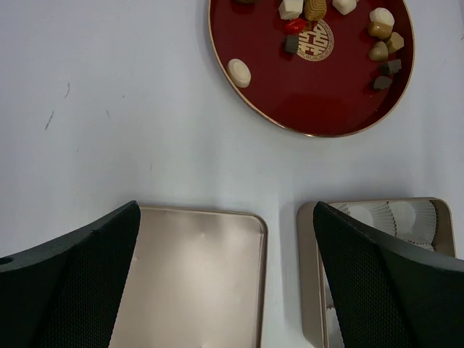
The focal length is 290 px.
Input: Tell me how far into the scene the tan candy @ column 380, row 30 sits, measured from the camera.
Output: 40.6 centimeters
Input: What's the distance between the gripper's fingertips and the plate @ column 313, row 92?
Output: 30.0 centimeters
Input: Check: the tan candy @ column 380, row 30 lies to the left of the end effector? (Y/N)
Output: N
